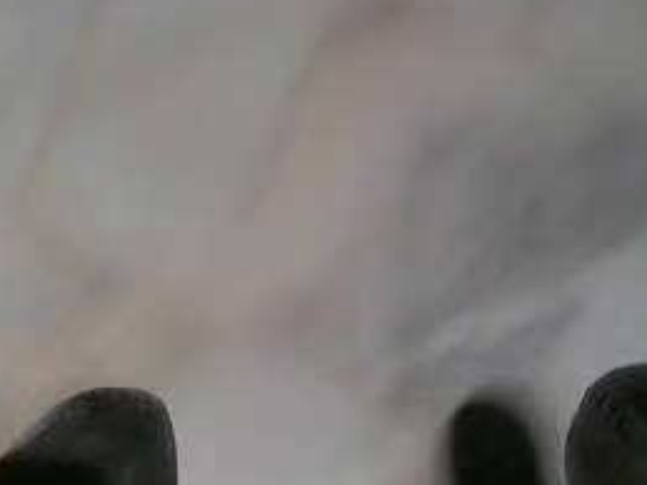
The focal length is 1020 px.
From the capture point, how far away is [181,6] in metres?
0.76

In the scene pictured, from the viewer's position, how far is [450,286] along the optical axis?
2.206 ft

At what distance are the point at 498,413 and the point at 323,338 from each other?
125 mm

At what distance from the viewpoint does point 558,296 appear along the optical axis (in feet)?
2.19

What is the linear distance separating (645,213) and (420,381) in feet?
0.62

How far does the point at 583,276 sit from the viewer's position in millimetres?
670

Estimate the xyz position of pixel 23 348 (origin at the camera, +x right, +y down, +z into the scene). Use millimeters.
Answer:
(-210, 75, 705)

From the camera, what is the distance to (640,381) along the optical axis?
9.9cm

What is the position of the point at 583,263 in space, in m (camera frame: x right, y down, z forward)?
(0.170, 0.015, 0.672)

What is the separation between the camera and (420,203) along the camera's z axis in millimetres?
688

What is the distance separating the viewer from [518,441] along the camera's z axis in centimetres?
65.2

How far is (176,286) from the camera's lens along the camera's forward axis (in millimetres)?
697

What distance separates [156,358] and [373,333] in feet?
0.49

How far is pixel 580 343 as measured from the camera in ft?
2.16

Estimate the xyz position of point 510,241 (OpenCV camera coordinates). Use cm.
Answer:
(12.3, 0.0, 67.7)
